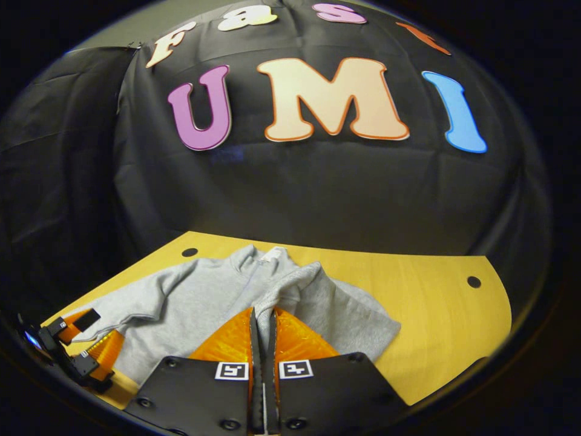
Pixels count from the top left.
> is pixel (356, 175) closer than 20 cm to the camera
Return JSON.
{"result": false}
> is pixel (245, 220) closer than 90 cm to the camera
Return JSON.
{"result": true}
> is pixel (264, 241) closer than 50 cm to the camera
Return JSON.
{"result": false}
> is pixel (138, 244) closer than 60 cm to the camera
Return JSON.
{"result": false}
